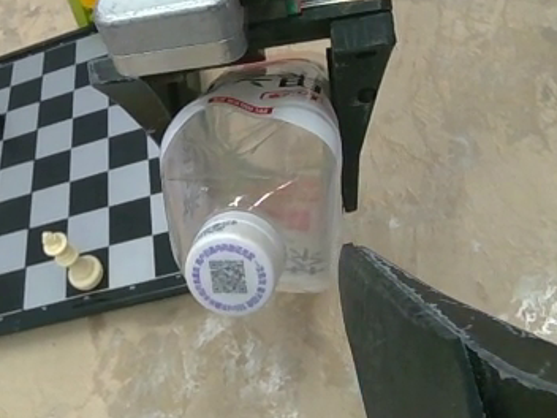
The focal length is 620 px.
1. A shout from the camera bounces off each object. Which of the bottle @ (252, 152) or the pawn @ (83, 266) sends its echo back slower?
The pawn
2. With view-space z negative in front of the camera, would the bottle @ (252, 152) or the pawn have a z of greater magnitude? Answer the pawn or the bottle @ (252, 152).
The pawn
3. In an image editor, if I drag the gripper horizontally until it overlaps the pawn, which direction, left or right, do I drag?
Left
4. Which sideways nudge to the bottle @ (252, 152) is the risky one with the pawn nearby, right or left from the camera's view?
Left
